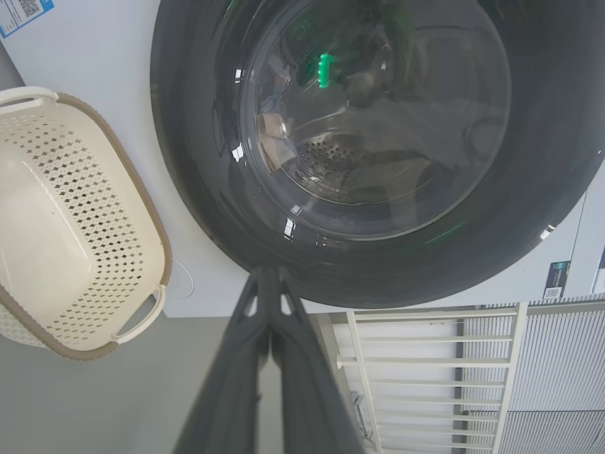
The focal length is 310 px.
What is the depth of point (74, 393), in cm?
43.2
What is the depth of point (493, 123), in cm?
31.7
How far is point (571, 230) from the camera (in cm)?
35.0
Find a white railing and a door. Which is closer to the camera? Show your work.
White railing: at (429, 365), depth ≈ 157.1 cm
Door: at (189, 158), depth ≈ 37.4 cm
Compare the depths: 37.4 < 157.1
Closer: door
